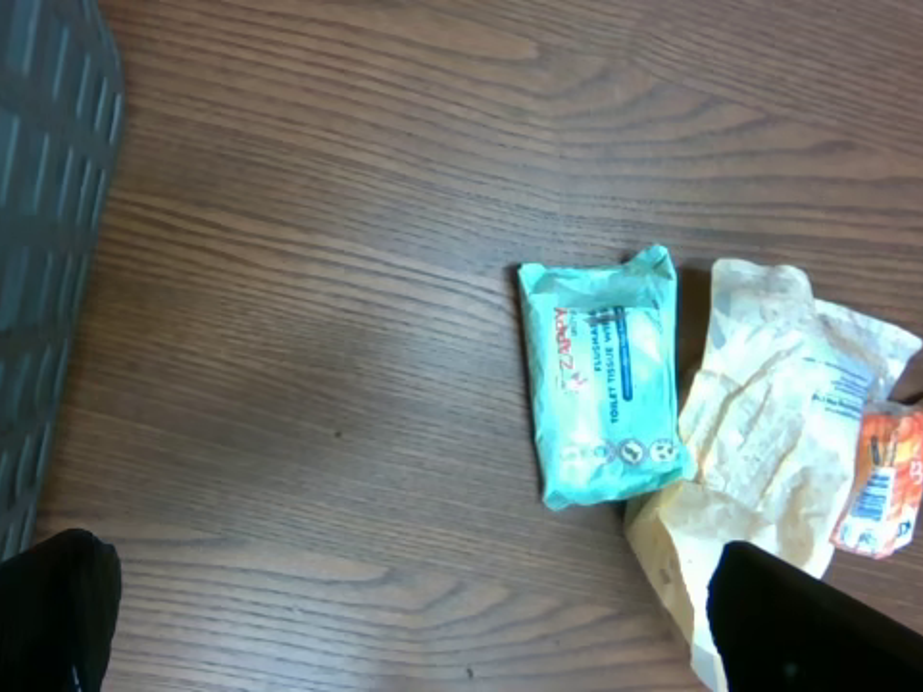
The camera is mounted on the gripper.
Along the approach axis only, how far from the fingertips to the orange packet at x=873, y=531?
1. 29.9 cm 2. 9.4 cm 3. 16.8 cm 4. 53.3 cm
3.
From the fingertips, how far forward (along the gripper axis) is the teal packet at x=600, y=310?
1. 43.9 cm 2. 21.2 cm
2.
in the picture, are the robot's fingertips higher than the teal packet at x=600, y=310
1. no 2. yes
1.
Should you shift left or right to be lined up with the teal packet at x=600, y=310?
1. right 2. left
1.
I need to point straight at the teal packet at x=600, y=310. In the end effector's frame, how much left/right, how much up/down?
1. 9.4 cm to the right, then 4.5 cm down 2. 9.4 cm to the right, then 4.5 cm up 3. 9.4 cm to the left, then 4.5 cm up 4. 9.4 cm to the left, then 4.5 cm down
1.
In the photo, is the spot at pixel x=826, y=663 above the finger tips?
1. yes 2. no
2.
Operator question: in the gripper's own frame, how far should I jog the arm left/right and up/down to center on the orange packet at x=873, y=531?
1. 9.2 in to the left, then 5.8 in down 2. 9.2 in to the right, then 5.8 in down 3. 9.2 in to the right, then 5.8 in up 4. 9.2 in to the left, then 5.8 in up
2.
